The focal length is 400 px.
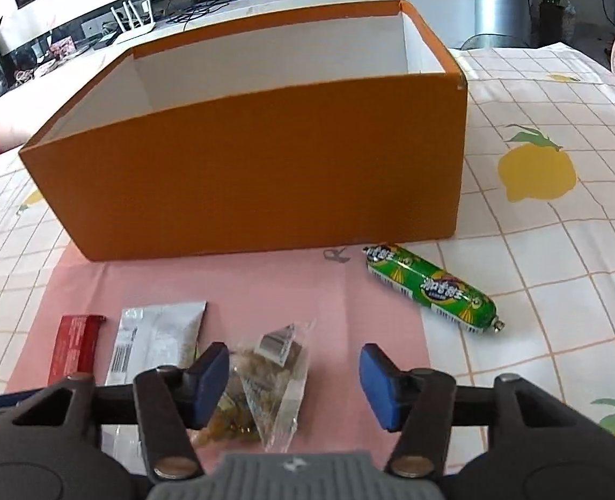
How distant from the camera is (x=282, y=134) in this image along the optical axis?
0.213 m

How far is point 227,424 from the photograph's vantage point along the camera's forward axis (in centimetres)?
15.6

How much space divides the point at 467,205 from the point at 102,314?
0.918ft

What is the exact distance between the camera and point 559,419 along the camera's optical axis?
0.065m

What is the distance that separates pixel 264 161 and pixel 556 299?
0.647 ft

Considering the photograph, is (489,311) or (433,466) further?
(489,311)

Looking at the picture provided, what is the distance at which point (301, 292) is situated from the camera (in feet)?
0.824

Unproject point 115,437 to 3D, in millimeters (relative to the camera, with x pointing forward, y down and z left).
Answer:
(187, 103, 105)

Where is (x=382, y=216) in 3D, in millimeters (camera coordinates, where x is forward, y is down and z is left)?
(252, -21, -48)

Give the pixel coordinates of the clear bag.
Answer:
(267, 383)

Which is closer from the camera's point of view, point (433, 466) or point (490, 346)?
point (433, 466)

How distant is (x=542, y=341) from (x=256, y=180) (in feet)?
0.636

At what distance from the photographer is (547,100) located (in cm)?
37.9

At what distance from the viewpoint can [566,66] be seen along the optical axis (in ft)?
1.459

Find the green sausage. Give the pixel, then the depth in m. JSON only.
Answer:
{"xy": [431, 289], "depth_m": 0.215}

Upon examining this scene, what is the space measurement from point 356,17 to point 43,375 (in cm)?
40.7

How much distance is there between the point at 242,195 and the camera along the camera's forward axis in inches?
9.66

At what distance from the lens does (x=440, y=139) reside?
0.209 m

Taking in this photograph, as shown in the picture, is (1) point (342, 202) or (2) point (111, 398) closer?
(2) point (111, 398)
